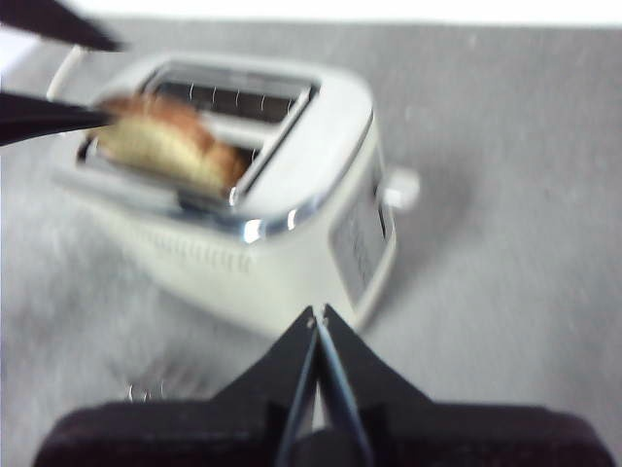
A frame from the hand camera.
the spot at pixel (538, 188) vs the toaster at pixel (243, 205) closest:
the toaster at pixel (243, 205)
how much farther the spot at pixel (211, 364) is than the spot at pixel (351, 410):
324 mm
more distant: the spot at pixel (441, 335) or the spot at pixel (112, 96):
the spot at pixel (441, 335)
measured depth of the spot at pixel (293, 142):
284 mm
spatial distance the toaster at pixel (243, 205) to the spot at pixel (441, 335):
212 mm
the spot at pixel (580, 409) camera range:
317 mm
